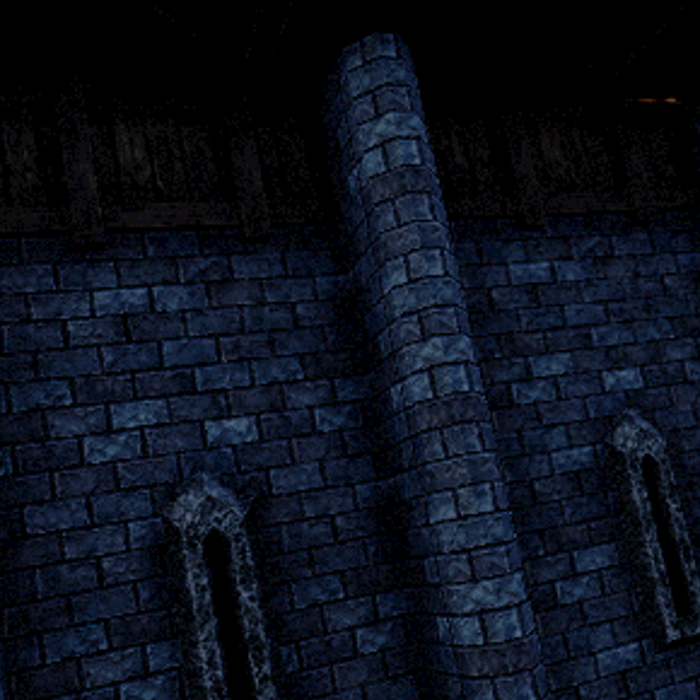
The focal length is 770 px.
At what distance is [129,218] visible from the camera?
517 centimetres

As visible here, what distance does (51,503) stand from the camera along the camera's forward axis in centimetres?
458

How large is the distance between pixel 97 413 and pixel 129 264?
102cm

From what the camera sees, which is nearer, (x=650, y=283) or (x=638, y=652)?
(x=638, y=652)

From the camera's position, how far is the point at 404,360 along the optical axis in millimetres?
4913

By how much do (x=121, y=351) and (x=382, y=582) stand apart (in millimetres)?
2286

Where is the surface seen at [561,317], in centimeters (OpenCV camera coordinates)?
(167, -23, 615)

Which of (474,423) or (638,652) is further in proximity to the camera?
(638,652)

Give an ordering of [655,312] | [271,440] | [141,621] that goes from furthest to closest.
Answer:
[655,312], [271,440], [141,621]

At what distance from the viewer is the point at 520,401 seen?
5.80 meters

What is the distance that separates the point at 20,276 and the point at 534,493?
3.80 metres

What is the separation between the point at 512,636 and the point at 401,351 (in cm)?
186

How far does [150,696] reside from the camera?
4.41 m

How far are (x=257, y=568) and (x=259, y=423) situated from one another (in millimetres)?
958

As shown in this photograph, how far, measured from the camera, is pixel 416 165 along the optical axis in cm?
511

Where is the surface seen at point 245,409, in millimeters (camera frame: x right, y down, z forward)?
(-696, 413, 5126)

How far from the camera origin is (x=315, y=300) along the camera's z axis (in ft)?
18.1

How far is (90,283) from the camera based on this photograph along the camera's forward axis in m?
5.07

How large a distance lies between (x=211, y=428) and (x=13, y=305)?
4.66ft

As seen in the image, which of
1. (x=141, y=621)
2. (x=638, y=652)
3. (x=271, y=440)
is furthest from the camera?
(x=638, y=652)

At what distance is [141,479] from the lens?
4.78 m

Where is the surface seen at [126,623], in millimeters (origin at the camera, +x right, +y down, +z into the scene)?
(-1342, 1657, 4493)

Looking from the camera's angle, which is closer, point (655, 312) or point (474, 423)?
point (474, 423)
